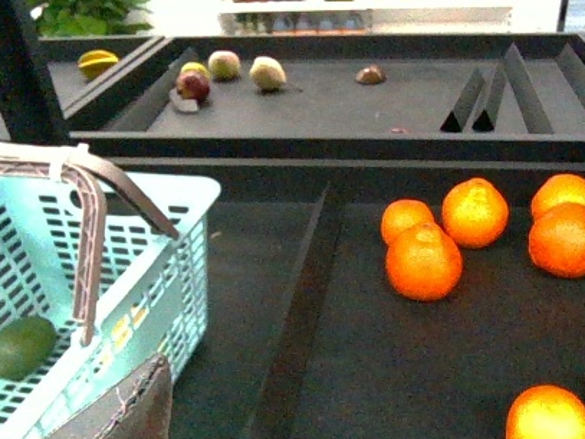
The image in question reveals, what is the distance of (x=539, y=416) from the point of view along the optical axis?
0.484 metres

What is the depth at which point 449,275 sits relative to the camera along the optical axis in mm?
695

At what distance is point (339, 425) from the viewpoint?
0.581 meters

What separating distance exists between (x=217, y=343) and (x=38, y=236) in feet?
0.818

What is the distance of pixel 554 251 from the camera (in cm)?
70.4

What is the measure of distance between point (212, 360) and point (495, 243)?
44.7 centimetres

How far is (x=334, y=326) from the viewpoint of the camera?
708 millimetres

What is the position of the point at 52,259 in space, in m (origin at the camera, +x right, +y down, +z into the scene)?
(-0.291, 0.050, 0.732)

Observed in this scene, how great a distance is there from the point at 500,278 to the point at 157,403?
0.740 metres

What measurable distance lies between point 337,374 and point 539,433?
0.776 feet

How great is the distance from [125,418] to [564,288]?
75.3cm

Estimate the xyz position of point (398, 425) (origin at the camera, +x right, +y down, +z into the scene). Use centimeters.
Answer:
(10.9, 21.2, 57.1)

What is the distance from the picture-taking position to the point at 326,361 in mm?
657

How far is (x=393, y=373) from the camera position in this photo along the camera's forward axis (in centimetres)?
63.2

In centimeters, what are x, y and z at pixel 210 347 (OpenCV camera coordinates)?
(-9.8, 15.5, 70.1)

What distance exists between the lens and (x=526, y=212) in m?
0.905

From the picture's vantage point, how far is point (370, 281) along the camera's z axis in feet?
2.558
